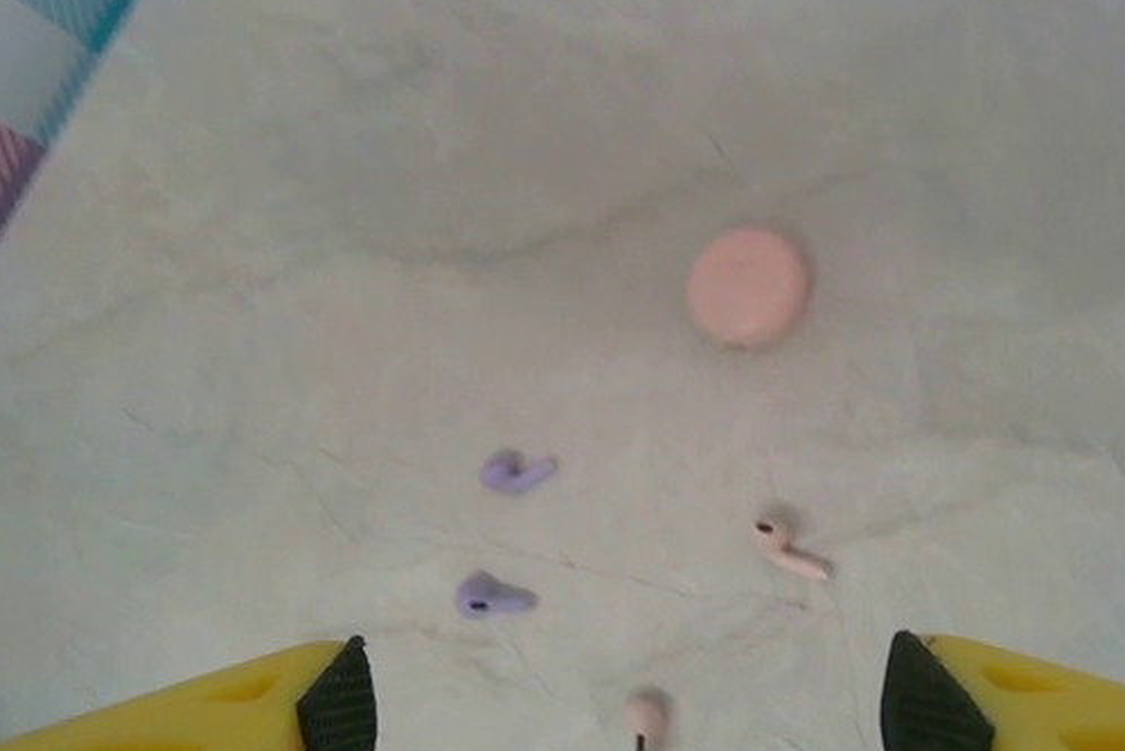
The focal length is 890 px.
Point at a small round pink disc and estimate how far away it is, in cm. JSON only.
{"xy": [749, 283], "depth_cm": 34.8}
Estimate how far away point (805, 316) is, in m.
0.354
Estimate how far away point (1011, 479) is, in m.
0.303
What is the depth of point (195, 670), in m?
0.427
